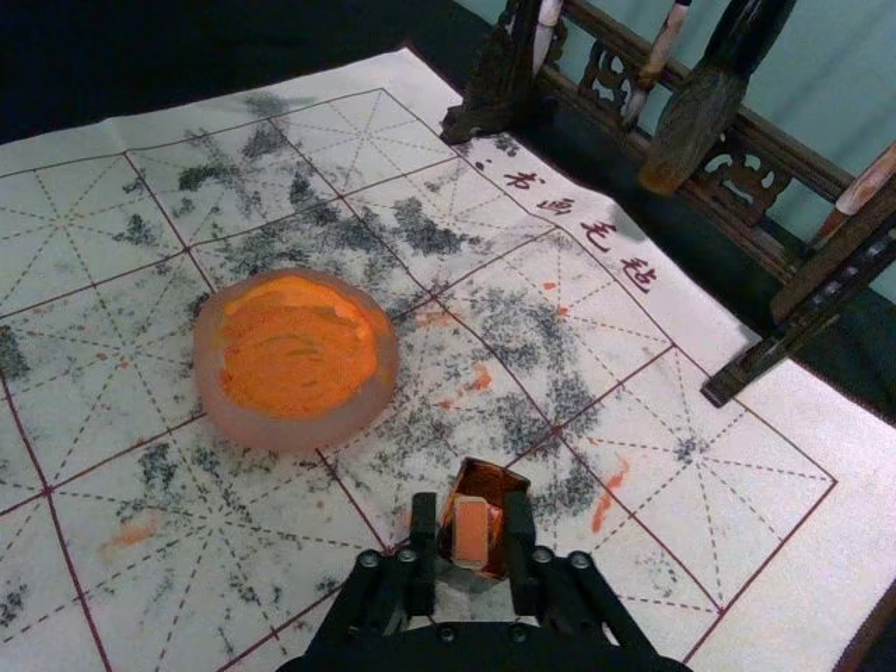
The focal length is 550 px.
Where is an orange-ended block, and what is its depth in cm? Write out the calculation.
Position in the image: (471, 510)
Endpoints: (470, 568), (472, 497)
Apparent span = √((472 − 470)² + (568 − 497)²) = 71 px
True span ≈ 1.9 cm
Depth = focal length × true span / apparent span = 550 × 1.9 / 71 = 14.7 cm
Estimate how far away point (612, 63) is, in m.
0.325
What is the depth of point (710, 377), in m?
0.298
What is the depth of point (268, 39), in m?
0.453
